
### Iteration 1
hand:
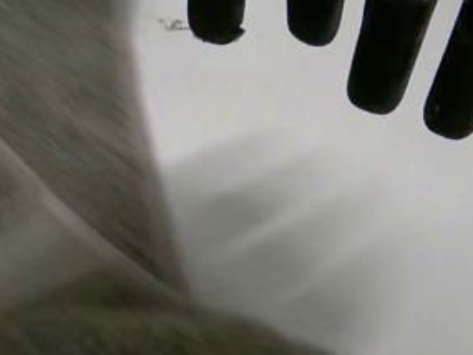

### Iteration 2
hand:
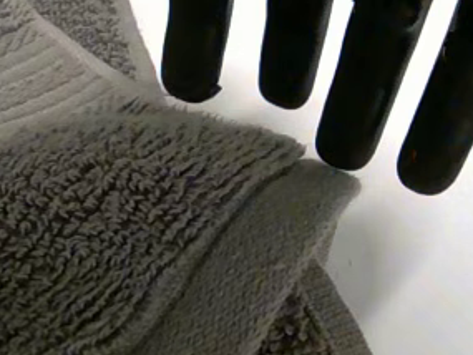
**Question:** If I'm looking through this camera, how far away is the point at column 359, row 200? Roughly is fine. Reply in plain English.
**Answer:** The point at column 359, row 200 is at a depth of 20 cm.

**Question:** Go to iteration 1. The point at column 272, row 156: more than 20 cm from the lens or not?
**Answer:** Yep

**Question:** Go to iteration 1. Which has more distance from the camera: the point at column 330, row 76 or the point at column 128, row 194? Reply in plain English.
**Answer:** Between the point at column 128, row 194 and the point at column 330, row 76, the more distant from the lens is the point at column 330, row 76.

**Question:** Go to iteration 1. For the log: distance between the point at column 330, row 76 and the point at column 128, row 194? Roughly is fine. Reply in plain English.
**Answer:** The point at column 128, row 194 lies at a distance from the point at column 330, row 76 of about 15 cm.

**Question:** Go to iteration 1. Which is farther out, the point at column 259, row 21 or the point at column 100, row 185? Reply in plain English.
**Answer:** Between the point at column 259, row 21 and the point at column 100, row 185, the object deeper in the scene is the point at column 259, row 21.

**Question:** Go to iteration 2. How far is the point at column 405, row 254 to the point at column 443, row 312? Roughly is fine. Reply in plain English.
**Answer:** The distance from the point at column 405, row 254 to the point at column 443, row 312 is 2 cm.

